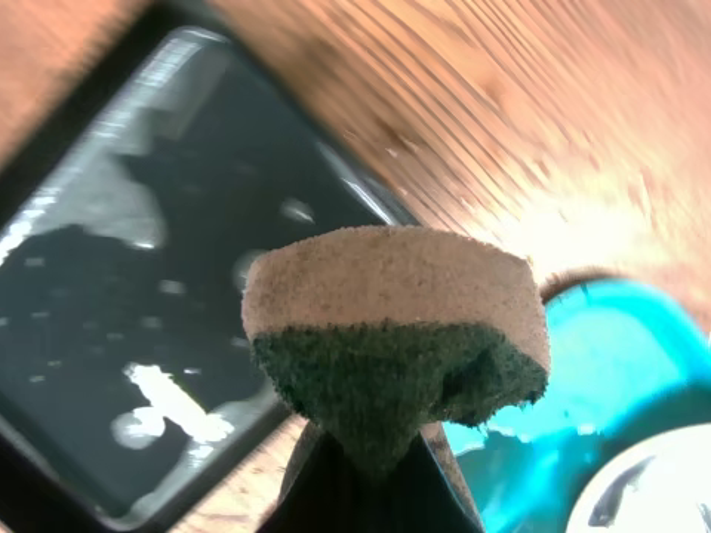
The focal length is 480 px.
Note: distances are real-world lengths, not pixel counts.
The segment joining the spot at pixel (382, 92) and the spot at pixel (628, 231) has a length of 14.9cm.
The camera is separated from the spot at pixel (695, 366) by 25.0cm.
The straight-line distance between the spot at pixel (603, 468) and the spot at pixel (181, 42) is 32.5cm.
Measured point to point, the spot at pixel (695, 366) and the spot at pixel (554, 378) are 7.4cm apart.
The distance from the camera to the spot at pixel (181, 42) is 24.9cm.
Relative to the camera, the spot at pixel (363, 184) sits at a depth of 25.2cm.
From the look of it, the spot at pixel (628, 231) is 25.0cm from the camera.
